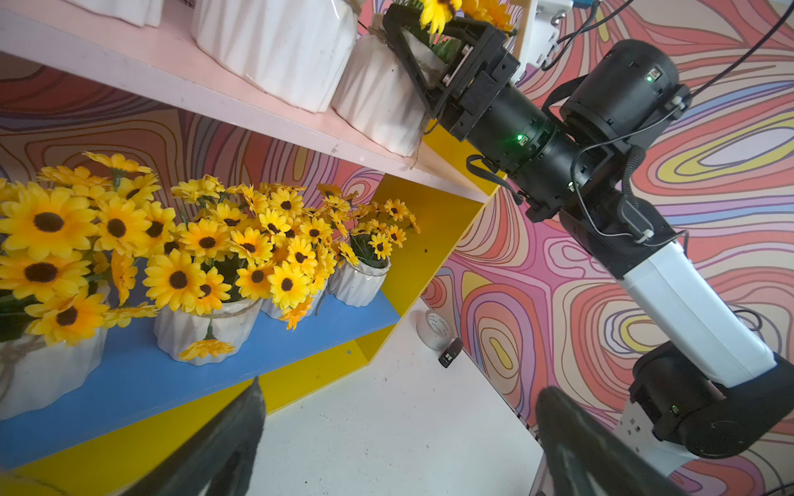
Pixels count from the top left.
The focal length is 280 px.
Prompt: How far left or right should I steer the arm to line up with the white ribbed sunflower pot located at [285, 44]? (in millimetres)
Response: Left: 66 millimetres.

Prompt: How far left or right should I steer the arm to line up with the blue board located at [139, 383]? (in millimetres)
Response: Left: 233 millimetres.

Prompt: how about the white ribbed sunflower pot located at [285, 44], up or down from the tool axis in the gripper cam?
Response: Up.

